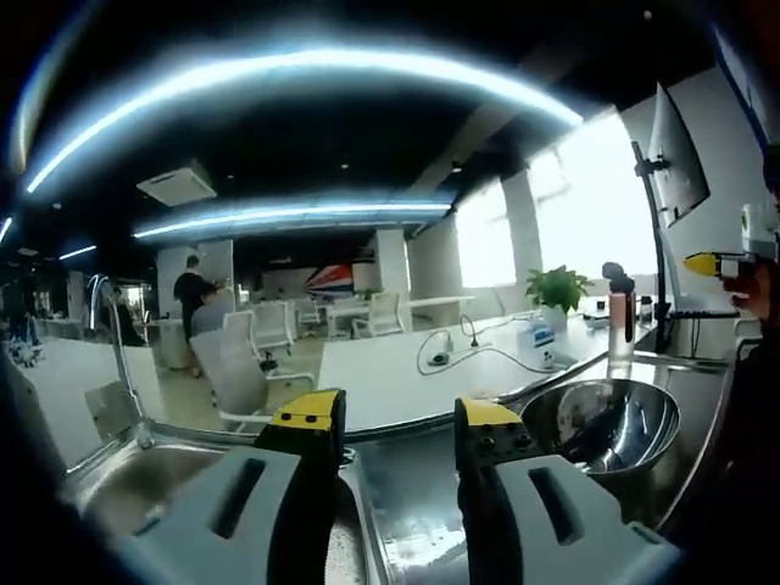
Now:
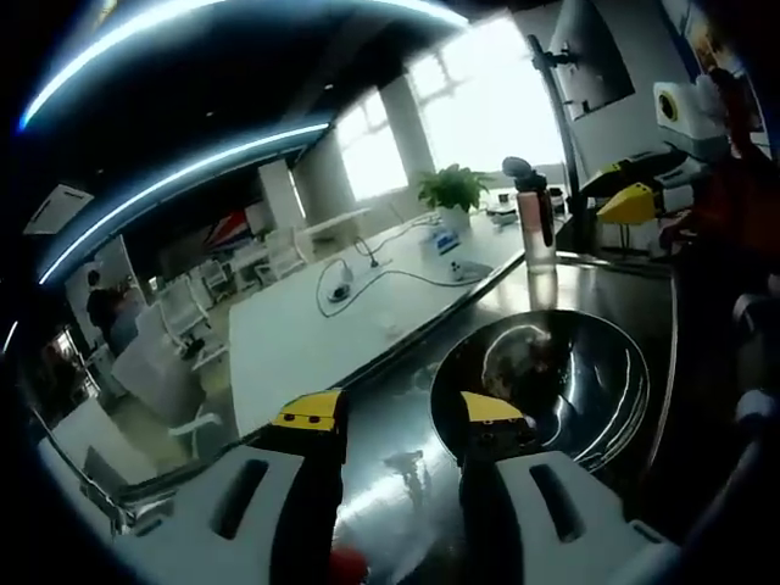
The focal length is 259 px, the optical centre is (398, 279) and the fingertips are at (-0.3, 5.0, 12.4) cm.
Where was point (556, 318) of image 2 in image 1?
[621, 385]
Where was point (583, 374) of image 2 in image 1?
[632, 432]
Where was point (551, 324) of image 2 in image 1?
[616, 389]
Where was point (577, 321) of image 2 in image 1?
[636, 387]
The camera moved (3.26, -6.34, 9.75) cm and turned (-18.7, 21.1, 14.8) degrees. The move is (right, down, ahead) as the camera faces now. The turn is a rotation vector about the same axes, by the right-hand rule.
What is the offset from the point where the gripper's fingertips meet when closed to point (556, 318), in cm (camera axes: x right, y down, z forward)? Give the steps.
In image 1: (621, 385)
Lens distortion: too large to triangulate
Estimated depth ≈ 24.5 cm
Right of the camera ≈ 17.5 cm
Down from the camera ≈ 4.4 cm
Offset = (right, down, depth) - fingertips = (17.5, 4.4, 24.5) - (-0.3, 5.0, 12.4) = (17.8, -0.6, 12.1) cm
If I closed now, would that point be between the fingertips? no
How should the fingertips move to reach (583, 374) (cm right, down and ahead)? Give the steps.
In image 1: (632, 432)
Lens distortion: too large to triangulate
Estimated depth ≈ 20.4 cm
Right of the camera ≈ 19.3 cm
Down from the camera ≈ 10.0 cm
Offset = (right, down, depth) - fingertips = (19.3, 10.0, 20.4) - (-0.3, 5.0, 12.4) = (19.6, 5.0, 8.0) cm
If I closed now, would that point be between the fingertips? no
